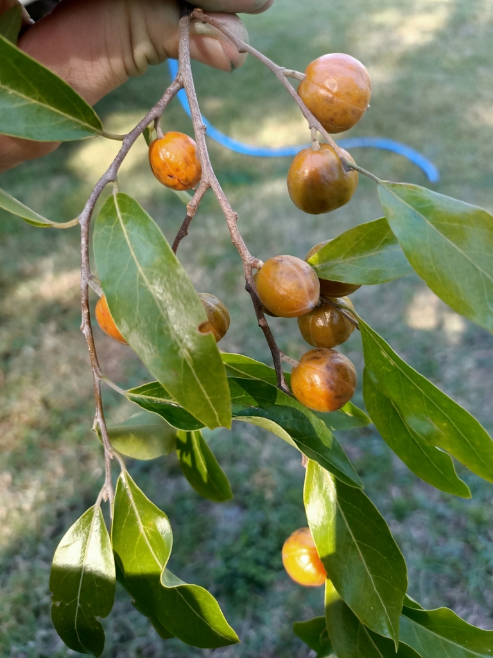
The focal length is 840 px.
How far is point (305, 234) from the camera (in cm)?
86.5
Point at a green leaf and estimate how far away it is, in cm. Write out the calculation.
Position in the image: (159, 310)
Edges: (106, 201), (218, 426)
Size in pixels = sqrt((218 - 106)**2 + (426 - 201)**2) = 251 px
True size ~ 6.5 cm
Depth = focal length * true size / size in pixels = 840 * 6.5 / 251 = 21.8 cm
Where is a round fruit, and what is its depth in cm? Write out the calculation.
Position in the image: (336, 90)
Edges: (331, 53), (341, 132)
Size in pixels = sqrt((341 - 331)**2 + (132 - 53)**2) = 80 px
True size ~ 2.3 cm
Depth = focal length * true size / size in pixels = 840 * 2.3 / 80 = 24.1 cm
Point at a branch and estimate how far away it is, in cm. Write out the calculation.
Position in the image: (88, 274)
Edges: (111, 511), (176, 80)
Size in pixels = sqrt((176 - 111)**2 + (511 - 80)**2) = 436 px
True size ~ 12.8 cm
Depth = focal length * true size / size in pixels = 840 * 12.8 / 436 = 24.7 cm
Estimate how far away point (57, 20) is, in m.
0.358
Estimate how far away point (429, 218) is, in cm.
22.4
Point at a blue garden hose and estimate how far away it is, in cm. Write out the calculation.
Position in the image: (298, 148)
Edges: (183, 108), (438, 169)
Size in pixels = sqrt((438 - 183)**2 + (169 - 108)**2) = 262 px
True size ~ 33.0 cm
Depth = focal length * true size / size in pixels = 840 * 33.0 / 262 = 105.8 cm
